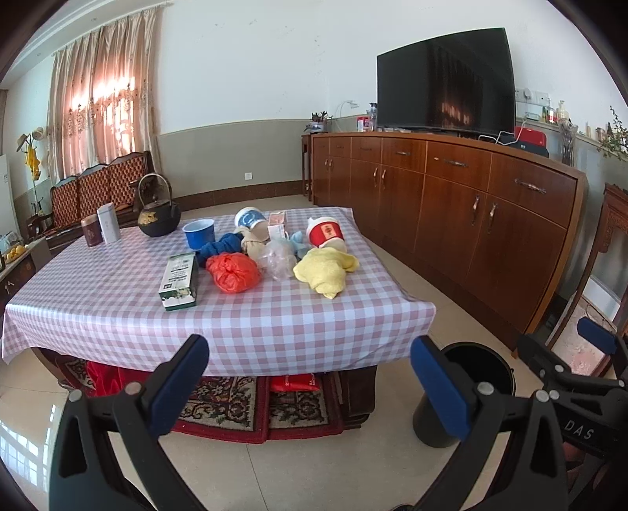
**Question:** What is the depth value of the red plastic bag at (232, 272) (millimetres)? Return JSON.
**Answer:** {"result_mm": 357}

**Question:** What's the distance to the yellow cloth at (324, 271) from the camera position (millimetres)? Return JSON.
**Answer:** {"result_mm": 343}

**Question:** Estimate the distance between the camera and the blue cup at (199, 232). Measure in millimetres. Return JSON.
**Answer:** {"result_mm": 507}

**Question:** I'd like the distance from the camera to the red paper cup at (326, 232). Measure in millimetres. Return JSON.
**Answer:** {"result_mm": 439}

**Question:** Find the distance between the blue cloth at (220, 246) and the camera. Measure in millimetres. Return JSON.
**Answer:** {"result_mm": 443}

